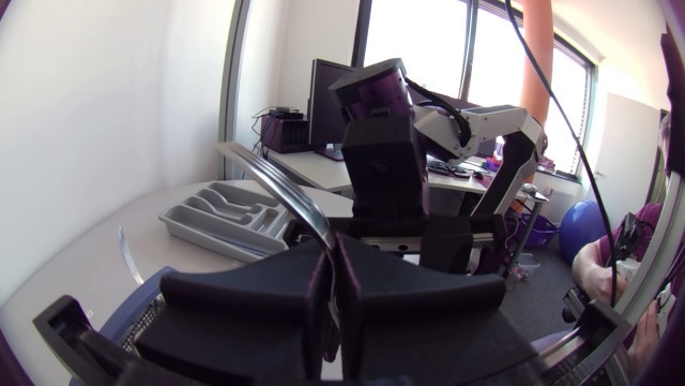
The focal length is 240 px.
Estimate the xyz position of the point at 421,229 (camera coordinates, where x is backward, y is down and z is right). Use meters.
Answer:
(-0.143, 0.035, 0.056)

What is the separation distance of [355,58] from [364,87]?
2.135m

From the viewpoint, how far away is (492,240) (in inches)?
5.04

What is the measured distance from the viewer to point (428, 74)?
211.6 cm

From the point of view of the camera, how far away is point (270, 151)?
1395 millimetres

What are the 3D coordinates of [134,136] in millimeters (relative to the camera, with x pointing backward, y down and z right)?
(-619, -130, -677)

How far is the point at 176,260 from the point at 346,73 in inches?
47.89

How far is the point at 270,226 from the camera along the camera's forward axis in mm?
597

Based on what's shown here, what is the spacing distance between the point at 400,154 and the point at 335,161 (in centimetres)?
125.6

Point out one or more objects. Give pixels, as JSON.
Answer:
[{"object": "grey organizer", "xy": [231, 214]}]

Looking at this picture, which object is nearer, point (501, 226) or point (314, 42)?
point (501, 226)

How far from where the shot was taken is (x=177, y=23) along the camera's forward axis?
662 mm

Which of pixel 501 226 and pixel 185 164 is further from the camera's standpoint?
pixel 185 164

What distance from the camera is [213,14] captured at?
86.7 cm

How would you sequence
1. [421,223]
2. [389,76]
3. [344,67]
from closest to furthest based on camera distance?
[421,223]
[389,76]
[344,67]

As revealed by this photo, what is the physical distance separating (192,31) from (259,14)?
0.773 metres

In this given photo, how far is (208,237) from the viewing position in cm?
49.0

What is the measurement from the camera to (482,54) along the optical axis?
78.03 inches
